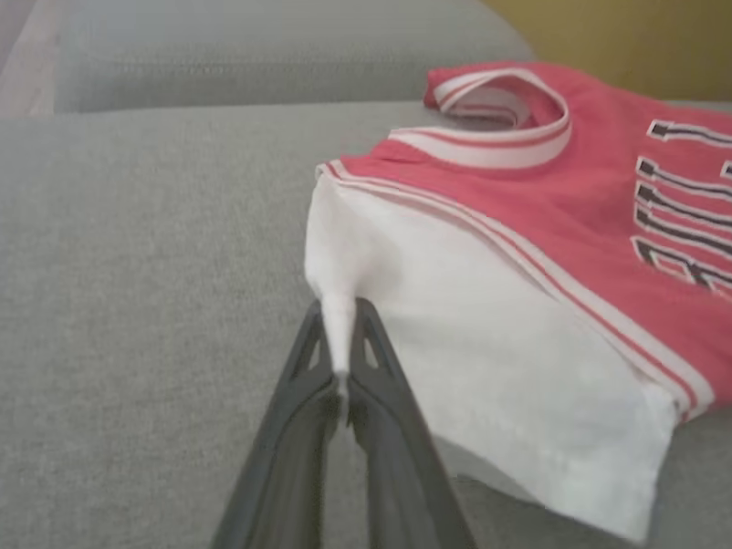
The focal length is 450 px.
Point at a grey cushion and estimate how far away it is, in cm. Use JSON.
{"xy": [236, 15], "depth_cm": 44.1}
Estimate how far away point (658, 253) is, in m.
0.199
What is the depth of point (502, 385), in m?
0.130
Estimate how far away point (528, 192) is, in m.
0.197
